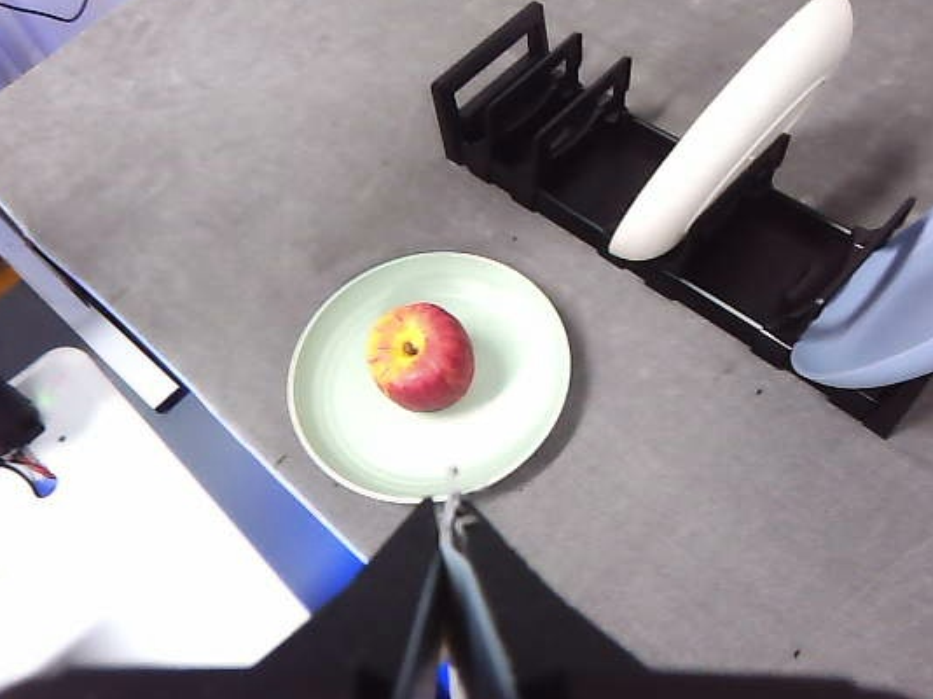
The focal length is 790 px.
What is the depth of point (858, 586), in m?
0.454
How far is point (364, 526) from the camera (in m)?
0.520
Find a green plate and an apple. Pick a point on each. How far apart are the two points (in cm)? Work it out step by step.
Green plate: at (392, 455), depth ~ 53.5 cm
Apple: at (420, 350), depth ~ 50.3 cm
Difference in the image plane ~ 7.4 cm
Depth difference = 53.5 - 50.3 = 3.2 cm
Distance = sqrt(difference in the image plane**2 + depth difference**2) = sqrt(7.4**2 + 3.2**2) = 8.1 cm
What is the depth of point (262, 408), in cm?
57.6
